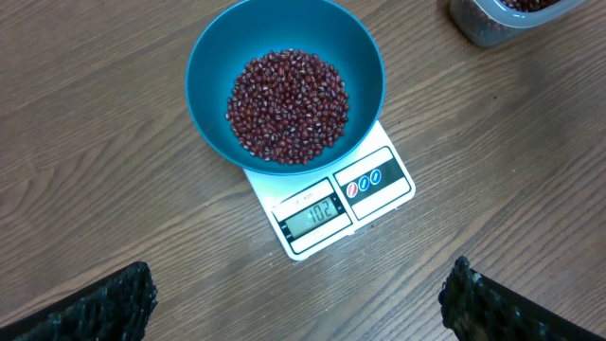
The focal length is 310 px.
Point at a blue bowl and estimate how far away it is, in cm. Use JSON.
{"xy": [263, 25], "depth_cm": 29.9}
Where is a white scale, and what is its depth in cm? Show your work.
Pixel: (323, 203)
Endpoints: (268, 217), (396, 153)
Size in the image = √((396 − 268)² + (217 − 153)²) = 143 px
True size ≈ 15.2 cm
Depth = focal length × true size ÷ size in the image = 310 × 15.2 ÷ 143 = 33.0 cm
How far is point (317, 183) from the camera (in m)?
0.321
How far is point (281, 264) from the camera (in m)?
0.323
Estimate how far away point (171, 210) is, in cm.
33.4
